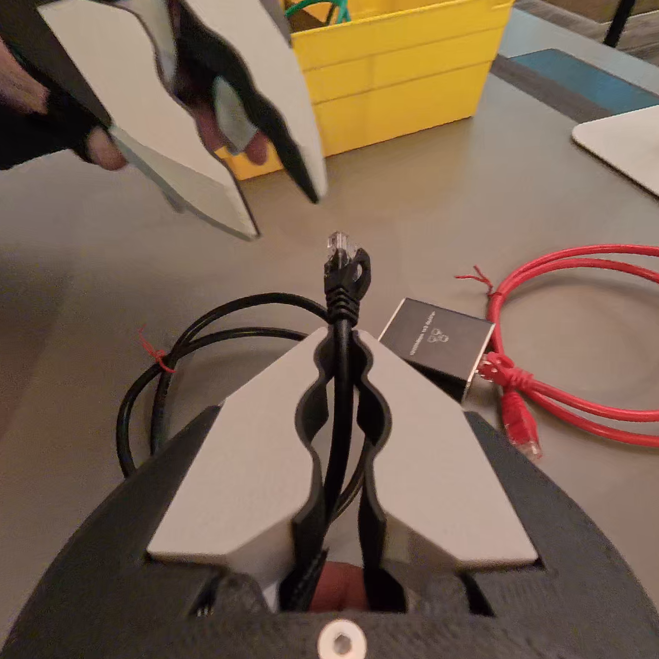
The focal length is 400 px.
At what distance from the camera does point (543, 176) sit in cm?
37.3

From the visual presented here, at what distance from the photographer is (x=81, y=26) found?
144 millimetres

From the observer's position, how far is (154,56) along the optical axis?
14.9 cm

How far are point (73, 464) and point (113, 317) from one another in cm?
10.6

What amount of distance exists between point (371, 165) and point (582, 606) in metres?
0.39

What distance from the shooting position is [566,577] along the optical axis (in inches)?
2.22

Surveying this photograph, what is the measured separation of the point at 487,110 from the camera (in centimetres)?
45.8

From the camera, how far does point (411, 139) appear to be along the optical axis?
16.70 inches

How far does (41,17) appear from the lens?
14.2cm

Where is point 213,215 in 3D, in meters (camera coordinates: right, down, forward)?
(-0.042, -0.040, 0.152)

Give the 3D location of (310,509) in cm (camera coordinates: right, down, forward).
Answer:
(-0.3, 3.2, 6.8)

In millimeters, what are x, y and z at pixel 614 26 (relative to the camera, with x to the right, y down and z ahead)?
(1009, -1057, 1514)

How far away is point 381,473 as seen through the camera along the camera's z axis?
2.96 inches

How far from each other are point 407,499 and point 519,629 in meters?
0.03

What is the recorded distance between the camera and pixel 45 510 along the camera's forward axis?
0.20m

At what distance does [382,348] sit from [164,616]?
84 millimetres
